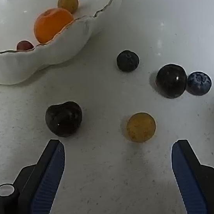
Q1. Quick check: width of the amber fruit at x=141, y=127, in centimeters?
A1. 2.4 centimeters

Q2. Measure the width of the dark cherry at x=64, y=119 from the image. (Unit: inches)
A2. Somewhere near 1.2 inches.

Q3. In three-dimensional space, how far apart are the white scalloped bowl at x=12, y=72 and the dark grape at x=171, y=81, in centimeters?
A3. Straight line: 13.2 centimeters.

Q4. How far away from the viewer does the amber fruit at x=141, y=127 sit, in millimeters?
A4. About 176 millimeters.

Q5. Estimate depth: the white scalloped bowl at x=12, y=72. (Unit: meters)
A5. I'd say 0.180 meters.

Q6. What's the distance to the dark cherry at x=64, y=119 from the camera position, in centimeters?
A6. Around 17.9 centimeters.

